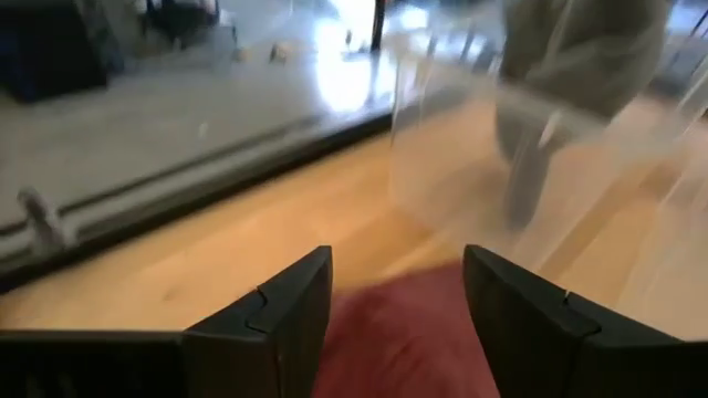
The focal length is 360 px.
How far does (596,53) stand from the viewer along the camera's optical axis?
21.7 cm

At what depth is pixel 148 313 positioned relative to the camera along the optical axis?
25.2cm

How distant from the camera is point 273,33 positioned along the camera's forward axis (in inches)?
123.02

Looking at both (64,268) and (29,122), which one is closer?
(64,268)

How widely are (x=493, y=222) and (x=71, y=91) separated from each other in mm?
2764

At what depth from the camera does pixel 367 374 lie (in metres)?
0.224

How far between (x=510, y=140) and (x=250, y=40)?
10.572 feet

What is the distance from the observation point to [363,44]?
2.976m

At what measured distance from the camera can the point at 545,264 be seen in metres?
0.300

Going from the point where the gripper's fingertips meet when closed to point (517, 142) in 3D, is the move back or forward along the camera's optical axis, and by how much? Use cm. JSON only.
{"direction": "forward", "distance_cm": 11.9}

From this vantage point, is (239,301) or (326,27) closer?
(239,301)

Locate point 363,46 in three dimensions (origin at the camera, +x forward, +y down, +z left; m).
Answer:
(2.936, -1.280, -0.051)

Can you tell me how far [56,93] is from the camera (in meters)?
2.134

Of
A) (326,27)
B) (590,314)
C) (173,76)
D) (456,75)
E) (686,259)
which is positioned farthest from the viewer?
(326,27)

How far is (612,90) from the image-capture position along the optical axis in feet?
0.729

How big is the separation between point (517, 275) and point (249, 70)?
2806mm

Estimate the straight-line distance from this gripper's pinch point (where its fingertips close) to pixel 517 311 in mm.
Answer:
43

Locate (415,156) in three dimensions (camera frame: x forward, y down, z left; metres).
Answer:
(0.298, -0.038, -0.048)

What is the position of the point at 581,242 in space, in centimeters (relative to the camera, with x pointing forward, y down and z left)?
(32.4, 3.7, -20.4)

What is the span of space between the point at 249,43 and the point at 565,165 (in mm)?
3177

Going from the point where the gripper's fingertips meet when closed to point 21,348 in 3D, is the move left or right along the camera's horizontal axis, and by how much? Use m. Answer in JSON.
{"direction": "left", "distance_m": 0.044}

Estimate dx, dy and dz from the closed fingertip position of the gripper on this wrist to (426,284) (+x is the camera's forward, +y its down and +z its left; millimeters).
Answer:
(166, 44, -43)

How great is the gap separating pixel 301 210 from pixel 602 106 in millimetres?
244

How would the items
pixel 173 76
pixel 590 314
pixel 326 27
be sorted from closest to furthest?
pixel 590 314 < pixel 173 76 < pixel 326 27

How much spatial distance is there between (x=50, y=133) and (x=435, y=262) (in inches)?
90.95

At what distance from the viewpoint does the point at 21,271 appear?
253 millimetres

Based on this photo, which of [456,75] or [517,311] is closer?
[517,311]
